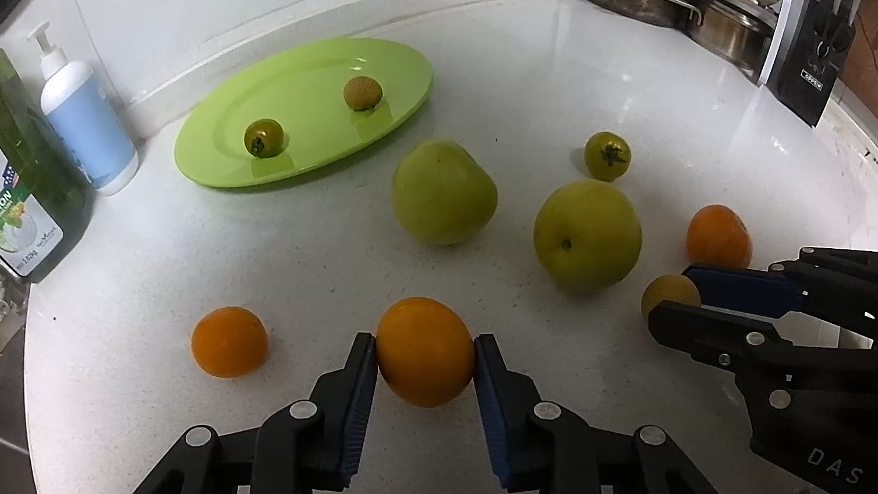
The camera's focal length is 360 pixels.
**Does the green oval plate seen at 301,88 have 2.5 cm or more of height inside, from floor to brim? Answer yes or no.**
no

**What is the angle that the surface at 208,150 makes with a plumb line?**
73°

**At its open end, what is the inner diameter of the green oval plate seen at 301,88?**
19.8 cm

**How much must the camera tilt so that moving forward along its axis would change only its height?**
37°

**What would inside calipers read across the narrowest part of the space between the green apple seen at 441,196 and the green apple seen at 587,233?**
2.0 cm

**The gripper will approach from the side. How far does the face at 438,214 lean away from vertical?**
27°

